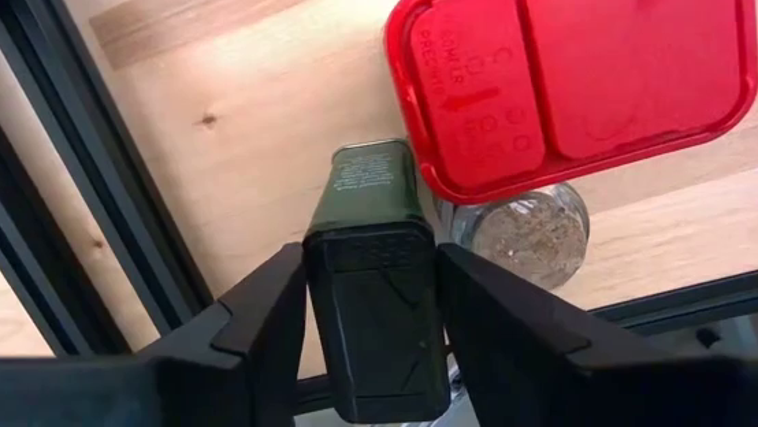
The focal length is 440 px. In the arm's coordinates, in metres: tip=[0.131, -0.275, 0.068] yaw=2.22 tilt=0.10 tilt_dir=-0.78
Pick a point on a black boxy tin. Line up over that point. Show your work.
Black boxy tin: pixel (367, 195)
Going straight down, the gripper lands at: (367, 262)
Error right in the picture ≈ -0.001 m
Error up in the picture ≈ 0.012 m
Picture right, in the arm's axes = (cos(yaw), sin(yaw)) = (cos(2.22), sin(2.22)) = (-0.605, 0.797)
Picture up, in the arm's axes = (-sin(yaw), cos(yaw)) = (-0.797, -0.605)
Move = error right × picture right + error up × picture up = -0.001 × (-0.605, 0.797) + 0.012 × (-0.797, -0.605) = (-0.009, -0.008) m
New position = tip + move = (0.131, -0.275) + (-0.009, -0.008) = (0.122, -0.283) m
Distance to move = √((-0.009)² + (-0.008)²) = 0.012 m
Lined up before moving (within 0.02 m)? 0.012 < 0.02, so yes
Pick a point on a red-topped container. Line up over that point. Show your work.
Red-topped container: pixel (583, 58)
Going straight down, the gripper lands at: (367, 262)
Error right in the picture ≈ 0.041 m
Error up in the picture ≈ 0.049 m
Picture right, in the arm's axes = (cos(yaw), sin(yaw)) = (cos(2.22), sin(2.22)) = (-0.605, 0.797)
Picture up, in the arm's axes = (-sin(yaw), cos(yaw)) = (-0.797, -0.605)
Move = error right × picture right + error up × picture up = 0.041 × (-0.605, 0.797) + 0.049 × (-0.797, -0.605) = (-0.064, 0.003) m
New position = tip + move = (0.131, -0.275) + (-0.064, 0.003) = (0.067, -0.272) m
Distance to move = √((-0.064)² + 0.003²) = 0.064 m
Lined up before moving (within 0.02 m)? 0.064 ≥ 0.02, so no
